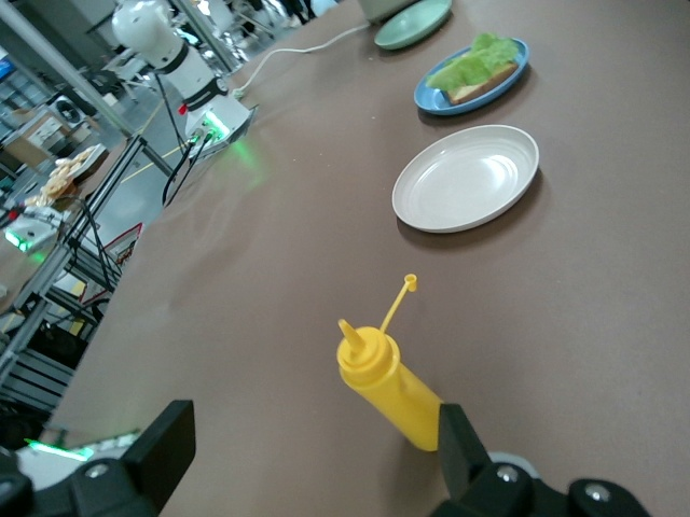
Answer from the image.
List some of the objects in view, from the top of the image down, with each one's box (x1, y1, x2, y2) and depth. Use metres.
1. light green plate: [374, 0, 452, 50]; 1.029 m
2. green lettuce: [426, 33, 519, 92]; 0.684 m
3. blue plate: [414, 39, 529, 115]; 0.742 m
4. bread slice: [444, 62, 518, 104]; 0.691 m
5. white plate: [392, 125, 539, 233]; 0.575 m
6. yellow squeeze bottle: [336, 275, 442, 451]; 0.281 m

